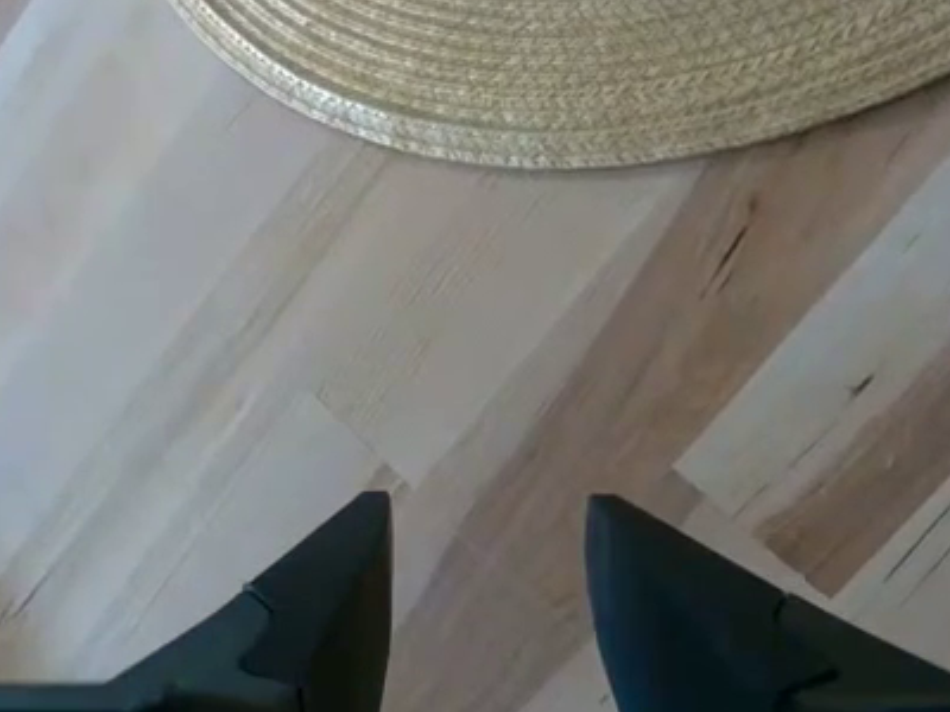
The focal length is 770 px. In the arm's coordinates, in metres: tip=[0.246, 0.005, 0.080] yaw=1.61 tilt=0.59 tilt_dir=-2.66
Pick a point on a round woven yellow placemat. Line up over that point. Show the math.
Round woven yellow placemat: at (497, 65)
Where the gripper would land: (564, 537)
Offset right in the picture ≈ -0.012 m
Offset up in the picture ≈ 0.123 m
Picture right, in the arm's axes = (cos(yaw), sin(yaw)) = (cos(1.61), sin(1.61)) = (-0.039, 0.999)
Picture up, in the arm's axes = (-sin(yaw), cos(yaw)) = (-0.999, -0.039)
Move = offset right × picture right + offset up × picture up = -0.012 × (-0.039, 0.999) + 0.123 × (-0.999, -0.039) = (-0.122, -0.017) m
Target = tip + move = (0.246, 0.005) + (-0.122, -0.017) = (0.124, -0.012) m
Distance to move = √((-0.122)² + (-0.017)²) = 0.123 m
Lined up already (within 0.02 m)? 0.123 ≥ 0.02, so no
